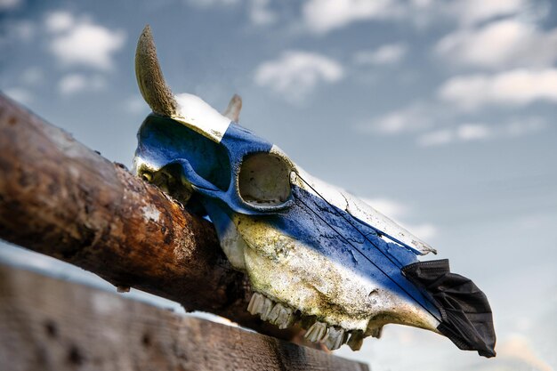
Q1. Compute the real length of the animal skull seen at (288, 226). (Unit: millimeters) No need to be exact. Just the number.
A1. 540

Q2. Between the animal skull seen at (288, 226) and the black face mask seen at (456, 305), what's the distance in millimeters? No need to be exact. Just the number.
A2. 221

